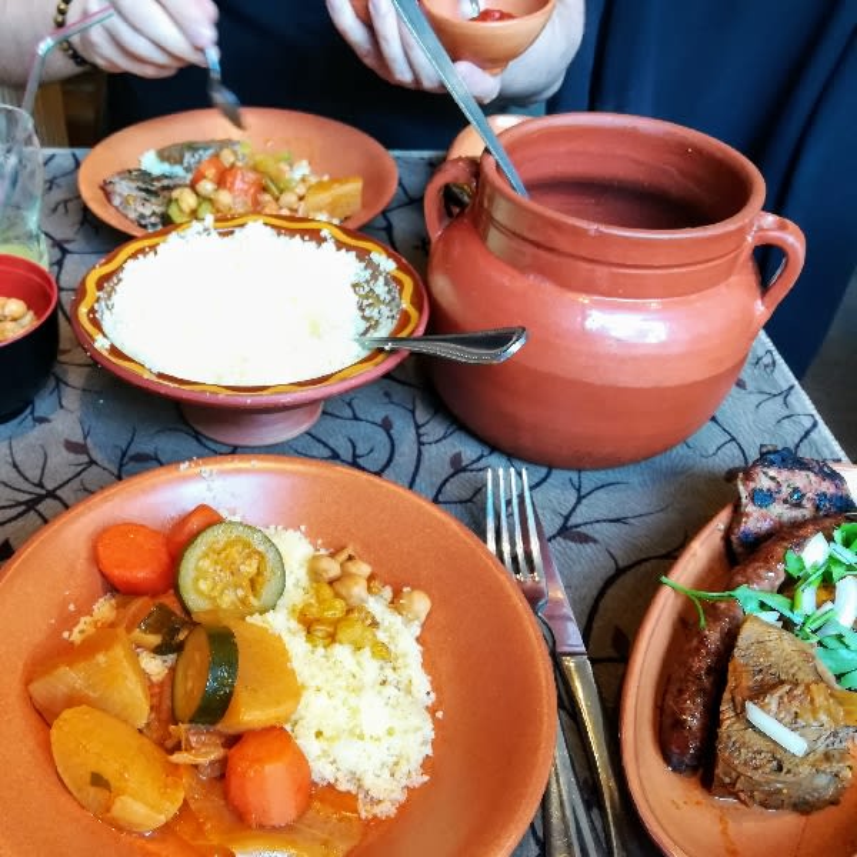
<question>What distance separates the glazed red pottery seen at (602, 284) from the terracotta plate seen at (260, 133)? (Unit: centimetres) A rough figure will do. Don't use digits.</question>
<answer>forty-four centimetres</answer>
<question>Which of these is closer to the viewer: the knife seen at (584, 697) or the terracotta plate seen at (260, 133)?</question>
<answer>the knife</answer>
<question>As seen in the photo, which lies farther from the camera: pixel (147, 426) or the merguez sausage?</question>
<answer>pixel (147, 426)</answer>
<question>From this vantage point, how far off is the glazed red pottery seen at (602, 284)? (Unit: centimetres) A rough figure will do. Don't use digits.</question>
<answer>seventy-two centimetres</answer>
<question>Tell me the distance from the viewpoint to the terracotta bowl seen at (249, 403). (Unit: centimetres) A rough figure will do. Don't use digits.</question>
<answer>seventy-two centimetres</answer>
